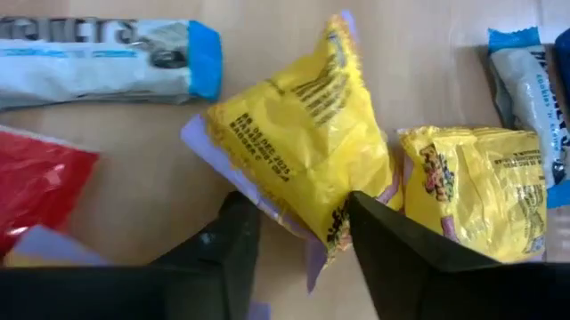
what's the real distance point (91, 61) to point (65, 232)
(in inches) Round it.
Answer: roughly 2 in
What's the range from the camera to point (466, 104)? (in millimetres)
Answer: Approximately 143 mm.
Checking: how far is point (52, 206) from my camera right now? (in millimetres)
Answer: I'd estimate 87 mm.
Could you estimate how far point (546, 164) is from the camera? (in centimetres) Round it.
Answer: Roughly 13 cm from the viewpoint.
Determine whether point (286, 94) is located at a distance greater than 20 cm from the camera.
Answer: no
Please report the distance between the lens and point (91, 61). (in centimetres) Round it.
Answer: Somewhere near 9 cm.
